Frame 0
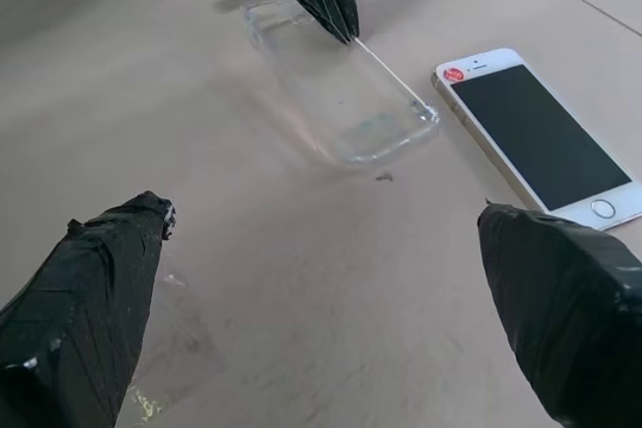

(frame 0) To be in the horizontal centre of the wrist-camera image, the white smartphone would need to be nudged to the left.
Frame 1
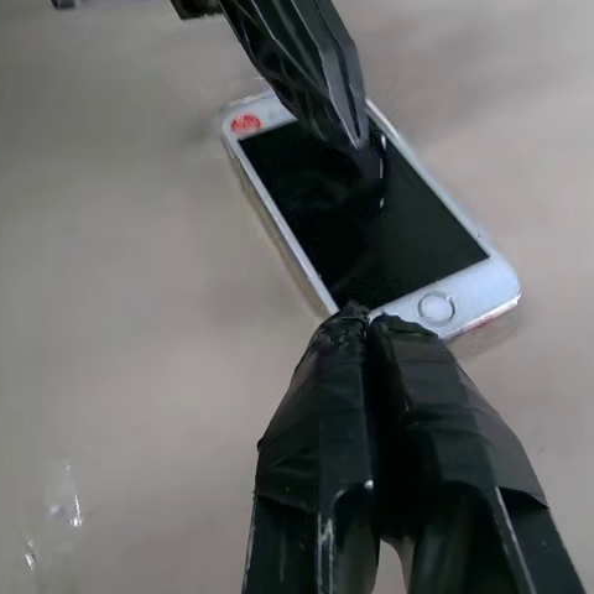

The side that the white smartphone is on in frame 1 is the right.
